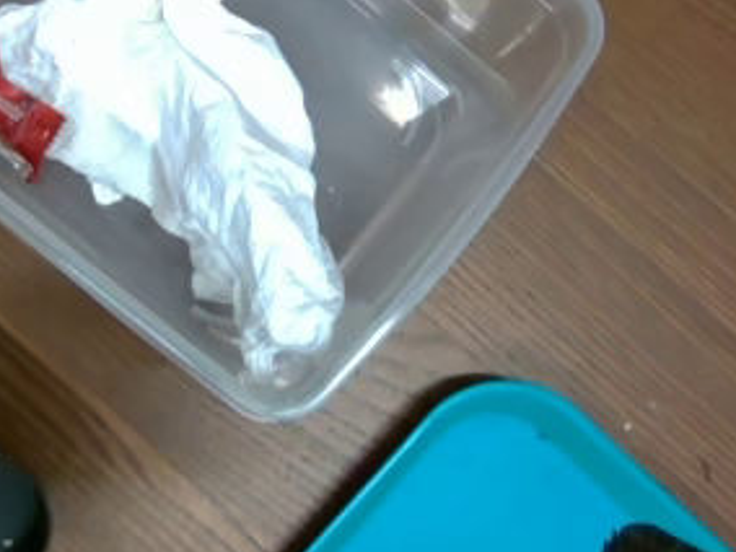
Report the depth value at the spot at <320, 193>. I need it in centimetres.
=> It's about 38.4 centimetres away.
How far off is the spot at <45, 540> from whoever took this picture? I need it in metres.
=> Somewhere near 0.338 metres.
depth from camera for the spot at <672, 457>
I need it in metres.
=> 0.420 metres or so.
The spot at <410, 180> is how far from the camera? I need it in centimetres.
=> About 39.6 centimetres.
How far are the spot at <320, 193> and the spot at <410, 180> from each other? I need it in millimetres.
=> That's roughly 43 millimetres.
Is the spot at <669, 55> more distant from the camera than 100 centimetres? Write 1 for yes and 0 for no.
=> 0
